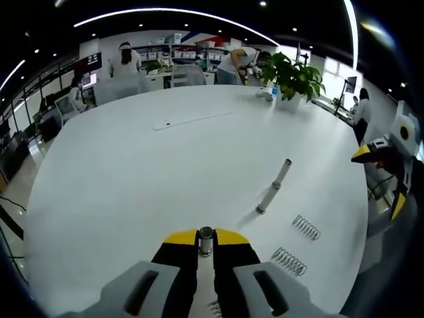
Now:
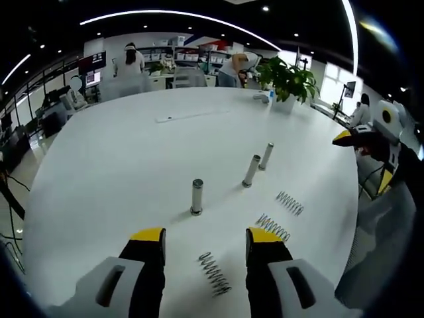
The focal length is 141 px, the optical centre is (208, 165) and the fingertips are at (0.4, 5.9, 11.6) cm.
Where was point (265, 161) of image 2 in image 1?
[280, 180]
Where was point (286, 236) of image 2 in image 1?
[302, 267]
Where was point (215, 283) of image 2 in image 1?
out of view
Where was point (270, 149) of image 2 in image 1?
[288, 167]
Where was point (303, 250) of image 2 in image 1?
[317, 280]
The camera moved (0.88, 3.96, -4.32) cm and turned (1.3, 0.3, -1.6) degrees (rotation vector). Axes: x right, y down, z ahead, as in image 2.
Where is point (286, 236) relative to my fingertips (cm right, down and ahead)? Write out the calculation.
In image 1: (302, 267)
Lens distortion: too large to triangulate
Estimated depth ≈ 15.7 cm
Right of the camera ≈ 10.9 cm
Down from the camera ≈ 10.0 cm
Offset = (right, down, depth) − fingertips = (10.9, 10.0, 15.7) − (0.4, 5.9, 11.6) = (10.5, 4.1, 4.1) cm
If I closed now, would that point be between the fingertips? no
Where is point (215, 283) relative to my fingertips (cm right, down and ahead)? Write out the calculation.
In image 1: out of view, so can't triangulate
Estimated depth ≈ 11.0 cm
Right of the camera ≈ 0.7 cm
Down from the camera ≈ 12.6 cm
Offset = (right, down, depth) − fingertips = (0.7, 12.6, 11.0) − (0.4, 5.9, 11.6) = (0.3, 6.7, -0.6) cm
If I closed now, would that point be between the fingertips? no
